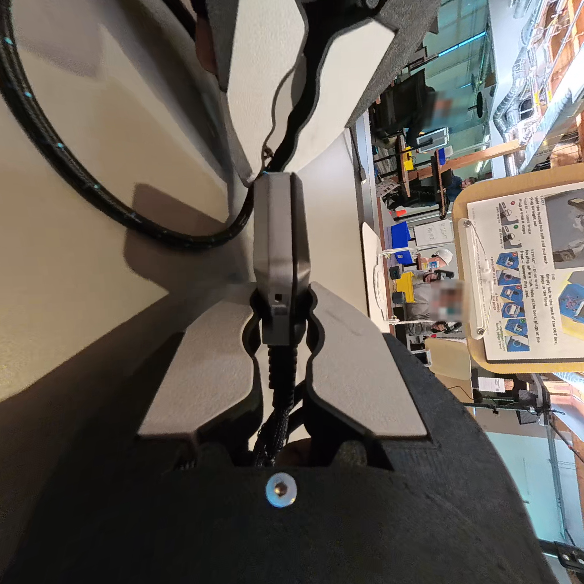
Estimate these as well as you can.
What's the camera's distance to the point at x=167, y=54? about 14.2 cm
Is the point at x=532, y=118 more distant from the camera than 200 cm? yes
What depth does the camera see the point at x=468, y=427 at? about 6.4 cm
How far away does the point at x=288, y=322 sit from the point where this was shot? about 10.7 cm
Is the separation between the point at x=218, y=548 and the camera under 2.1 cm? no
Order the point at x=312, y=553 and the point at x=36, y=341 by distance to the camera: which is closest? the point at x=312, y=553
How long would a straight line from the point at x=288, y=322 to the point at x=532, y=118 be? about 742.5 cm
